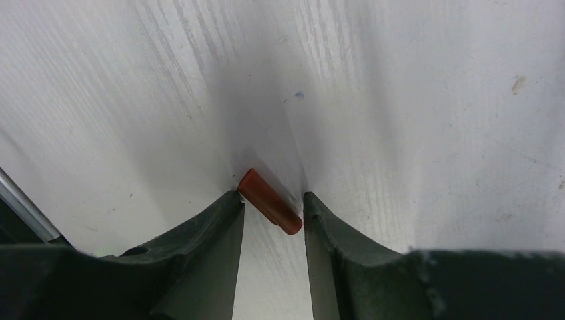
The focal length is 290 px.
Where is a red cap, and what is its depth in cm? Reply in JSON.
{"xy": [270, 211], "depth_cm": 14.7}
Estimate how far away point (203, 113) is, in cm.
13.0
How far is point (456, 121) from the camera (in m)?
0.135
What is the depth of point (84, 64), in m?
0.118
